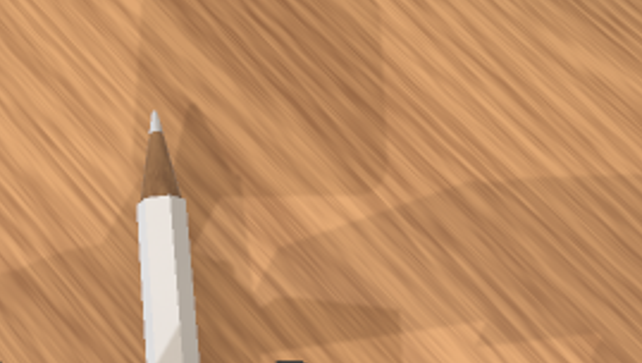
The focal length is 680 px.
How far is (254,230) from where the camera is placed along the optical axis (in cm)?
14.6

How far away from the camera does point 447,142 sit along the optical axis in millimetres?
153

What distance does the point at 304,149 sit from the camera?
0.152 metres

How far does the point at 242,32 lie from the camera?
0.160m

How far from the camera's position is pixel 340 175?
5.92 inches

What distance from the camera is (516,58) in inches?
6.31

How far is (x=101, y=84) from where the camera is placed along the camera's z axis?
6.11 inches

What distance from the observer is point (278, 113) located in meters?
0.154
